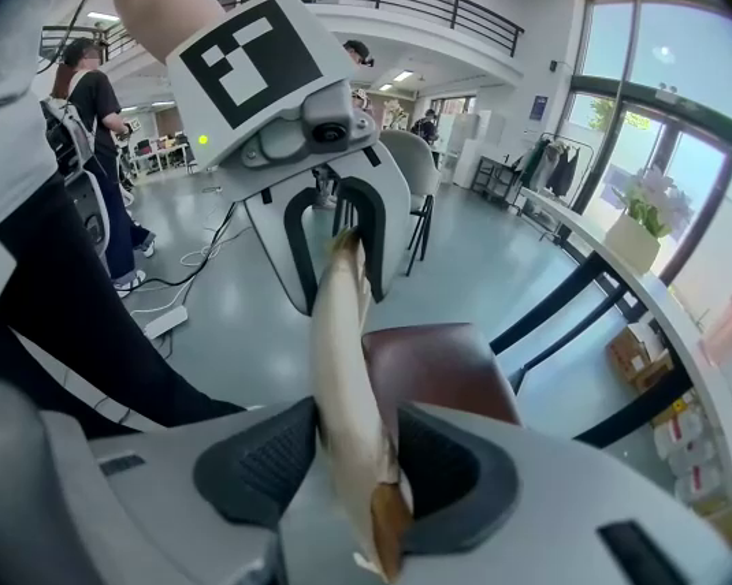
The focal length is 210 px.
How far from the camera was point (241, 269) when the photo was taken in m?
1.21

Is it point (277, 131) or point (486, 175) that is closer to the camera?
point (277, 131)

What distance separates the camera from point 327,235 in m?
1.65

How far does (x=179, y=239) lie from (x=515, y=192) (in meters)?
4.97

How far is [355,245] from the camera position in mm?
163

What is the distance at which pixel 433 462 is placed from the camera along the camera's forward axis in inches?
2.76

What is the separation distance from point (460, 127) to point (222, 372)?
5604 millimetres

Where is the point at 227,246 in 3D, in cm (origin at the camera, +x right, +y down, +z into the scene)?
(-104.1, -35.7, 137.0)

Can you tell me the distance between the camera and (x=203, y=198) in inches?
80.34

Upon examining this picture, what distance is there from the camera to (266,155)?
100 millimetres

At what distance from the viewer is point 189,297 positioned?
974 millimetres

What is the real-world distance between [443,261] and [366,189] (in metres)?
1.67

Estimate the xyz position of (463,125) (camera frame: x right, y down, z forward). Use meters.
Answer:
(2.111, -3.648, 3.569)

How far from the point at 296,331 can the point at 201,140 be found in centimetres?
95.4

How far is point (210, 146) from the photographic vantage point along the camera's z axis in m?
0.08

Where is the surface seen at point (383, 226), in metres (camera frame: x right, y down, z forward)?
(0.012, -0.046, 0.139)

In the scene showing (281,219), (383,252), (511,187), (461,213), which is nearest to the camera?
(281,219)

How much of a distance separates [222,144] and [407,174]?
0.96m

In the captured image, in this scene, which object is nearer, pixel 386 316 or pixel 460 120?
pixel 386 316

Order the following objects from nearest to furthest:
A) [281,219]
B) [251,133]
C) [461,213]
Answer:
[251,133]
[281,219]
[461,213]

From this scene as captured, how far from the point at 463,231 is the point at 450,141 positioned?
11.149ft

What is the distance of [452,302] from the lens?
51.72 inches

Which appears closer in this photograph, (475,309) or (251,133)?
(251,133)
